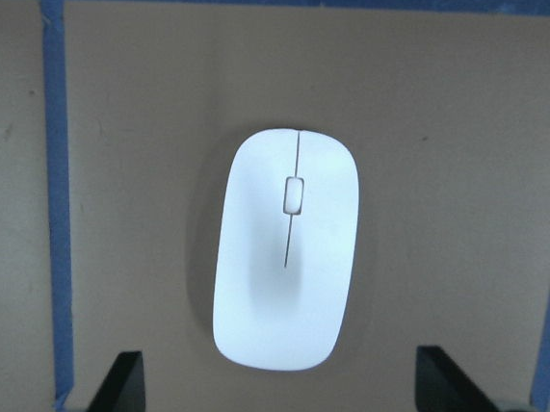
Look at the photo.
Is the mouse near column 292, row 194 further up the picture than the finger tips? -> Yes.
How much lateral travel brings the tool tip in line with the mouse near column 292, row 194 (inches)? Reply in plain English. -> For the mouse: 0.3 inches to the right.
